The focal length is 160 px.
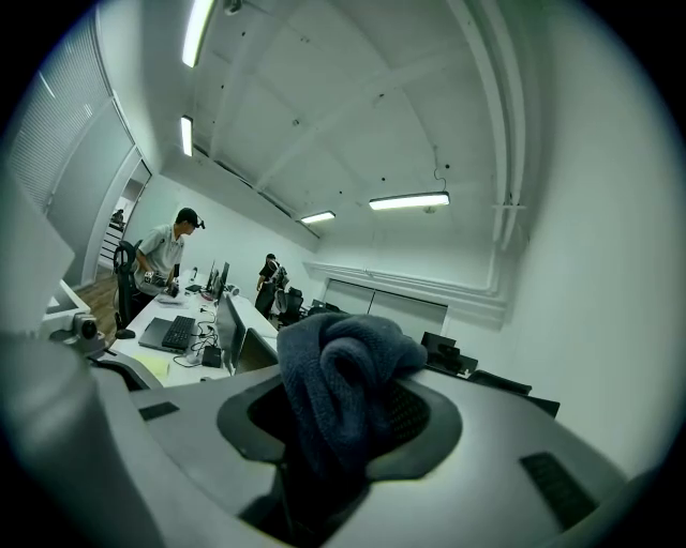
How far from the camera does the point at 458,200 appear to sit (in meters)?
2.139

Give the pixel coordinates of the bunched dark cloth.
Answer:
(343,369)

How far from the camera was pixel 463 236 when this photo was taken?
2.520 metres

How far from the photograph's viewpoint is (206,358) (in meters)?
0.658

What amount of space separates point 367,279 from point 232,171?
451.9cm

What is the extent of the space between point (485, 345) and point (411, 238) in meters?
2.471

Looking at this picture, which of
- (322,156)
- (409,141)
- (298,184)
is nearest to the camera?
(409,141)

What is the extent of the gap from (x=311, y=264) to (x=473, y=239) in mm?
4301

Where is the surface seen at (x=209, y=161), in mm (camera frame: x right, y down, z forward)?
(-3403, -3014, 2855)

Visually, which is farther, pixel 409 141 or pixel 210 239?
pixel 210 239

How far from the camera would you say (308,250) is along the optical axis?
17.798ft

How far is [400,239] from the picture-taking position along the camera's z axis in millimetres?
3438

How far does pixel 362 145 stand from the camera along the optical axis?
1.951m

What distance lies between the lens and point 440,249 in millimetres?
2800

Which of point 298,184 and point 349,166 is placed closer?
point 349,166

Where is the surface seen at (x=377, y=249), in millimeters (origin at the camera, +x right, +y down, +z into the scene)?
(828, -701, 3788)

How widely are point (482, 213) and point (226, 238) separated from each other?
544.3 centimetres

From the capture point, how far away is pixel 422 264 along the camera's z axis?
9.789ft
